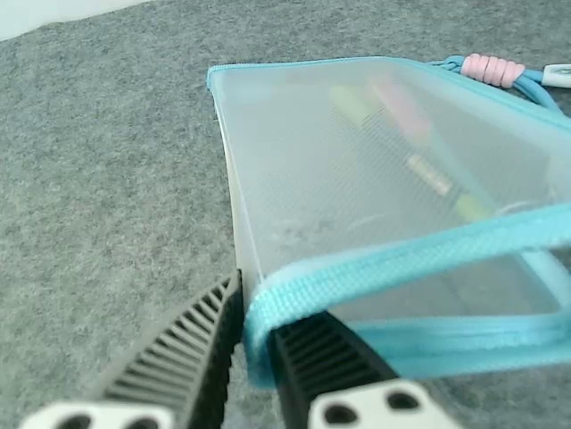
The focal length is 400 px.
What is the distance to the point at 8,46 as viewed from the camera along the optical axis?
0.308 meters

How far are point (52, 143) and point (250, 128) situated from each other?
0.135 meters

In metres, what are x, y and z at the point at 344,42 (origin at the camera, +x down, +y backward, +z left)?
(-0.115, -0.264, -0.039)

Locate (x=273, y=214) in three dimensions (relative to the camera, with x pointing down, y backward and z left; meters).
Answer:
(-0.001, -0.170, 0.005)

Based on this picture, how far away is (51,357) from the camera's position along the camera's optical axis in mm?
192

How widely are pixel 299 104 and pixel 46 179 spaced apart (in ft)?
0.507

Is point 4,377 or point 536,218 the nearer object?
point 536,218

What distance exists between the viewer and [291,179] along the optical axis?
0.182m

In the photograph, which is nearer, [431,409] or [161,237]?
[431,409]

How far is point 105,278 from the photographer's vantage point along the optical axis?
8.08 inches

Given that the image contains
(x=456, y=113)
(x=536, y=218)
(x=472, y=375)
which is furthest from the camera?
(x=456, y=113)

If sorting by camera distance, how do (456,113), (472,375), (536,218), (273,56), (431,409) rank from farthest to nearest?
(273,56), (456,113), (472,375), (536,218), (431,409)

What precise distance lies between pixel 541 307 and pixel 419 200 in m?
0.062

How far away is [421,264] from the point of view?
3.72 inches

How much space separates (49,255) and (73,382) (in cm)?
6.9

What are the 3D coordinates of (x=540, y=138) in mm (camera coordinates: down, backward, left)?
(-36, -183, -115)

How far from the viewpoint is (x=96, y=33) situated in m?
0.298

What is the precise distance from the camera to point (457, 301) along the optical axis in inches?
6.50

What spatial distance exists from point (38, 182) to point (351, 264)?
0.712 feet

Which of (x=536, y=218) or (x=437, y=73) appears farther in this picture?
(x=437, y=73)

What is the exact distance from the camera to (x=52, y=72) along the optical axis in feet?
0.936

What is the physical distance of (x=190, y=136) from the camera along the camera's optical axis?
0.236 metres

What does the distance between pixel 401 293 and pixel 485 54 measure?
5.99 inches
